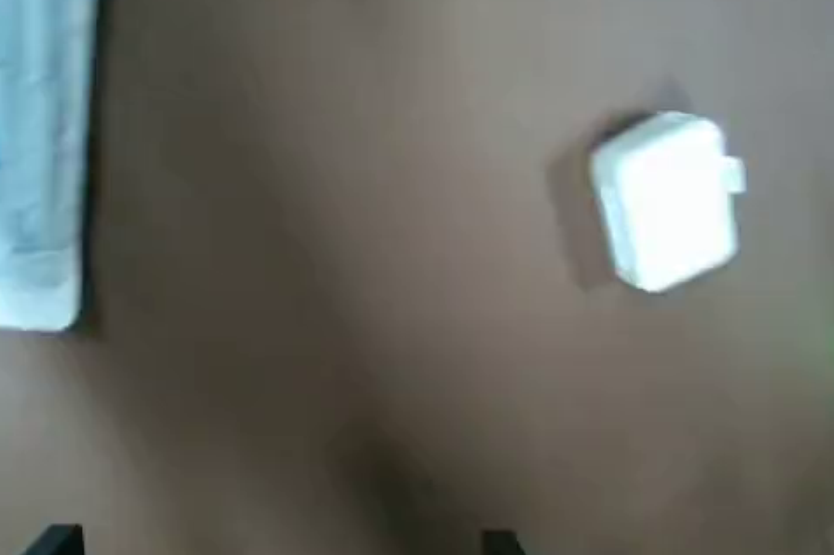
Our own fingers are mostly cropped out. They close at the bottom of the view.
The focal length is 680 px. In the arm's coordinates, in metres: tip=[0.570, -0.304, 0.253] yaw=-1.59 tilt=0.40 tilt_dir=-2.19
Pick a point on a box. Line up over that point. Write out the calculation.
Box: at (666, 203)
Going straight down, the gripper lands at: (166, 266)
Gap right in the picture ≈ 0.318 m
Gap up in the picture ≈ 0.018 m
Picture right, in the arm's axes = (cos(yaw), sin(yaw)) = (cos(-1.59), sin(-1.59)) = (-0.019, -1.000)
Picture up, in the arm's axes = (-sin(yaw), cos(yaw)) = (1.000, -0.019)
Move = gap right * picture right + gap up * picture up = 0.318 * (-0.019, -1.000) + 0.018 * (1.000, -0.019) = (0.012, -0.318) m
Target = tip + move = (0.570, -0.304) + (0.012, -0.318) = (0.582, -0.622) m
Distance to move = sqrt(0.012^2 + (-0.318)^2) = 0.318 m
Already lined up (within 0.02 m)? 0.318 >= 0.02, so no
